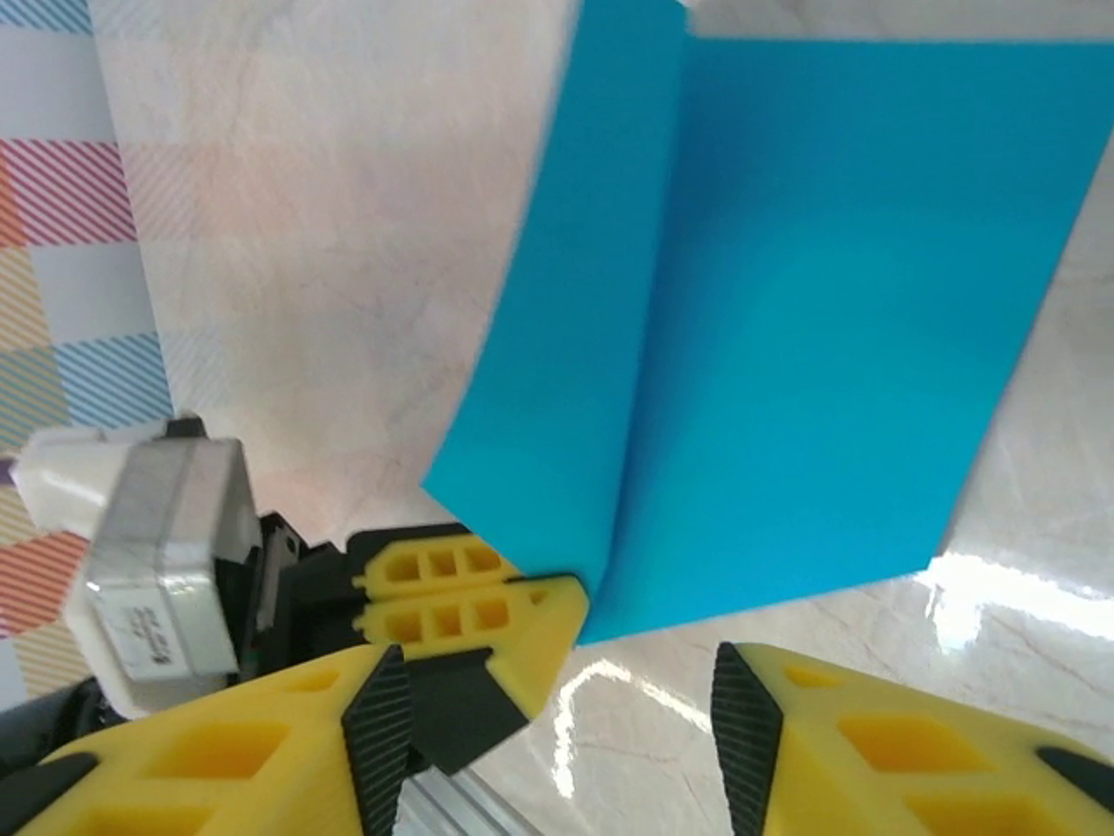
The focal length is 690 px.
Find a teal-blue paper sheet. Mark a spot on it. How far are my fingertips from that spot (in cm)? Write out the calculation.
Where the fingertips would meet: at (559, 678), depth: about 9.3 cm
Teal-blue paper sheet: at (791, 244), depth: about 15.0 cm
Ahead = object depth - fingertip depth = 15.0 - 9.3 = 5.7 cm
Right of the fingertips: about 5.2 cm
Down from the fingertips: about -7.4 cm
Total distance = sqrt(ahead^2 + right^2 + down^2) = sqrt(5.7^2 + 5.2^2 + (-7.4)^2) = 10.7 cm
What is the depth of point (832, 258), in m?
0.144
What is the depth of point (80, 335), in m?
0.623
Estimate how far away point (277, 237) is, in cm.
36.3
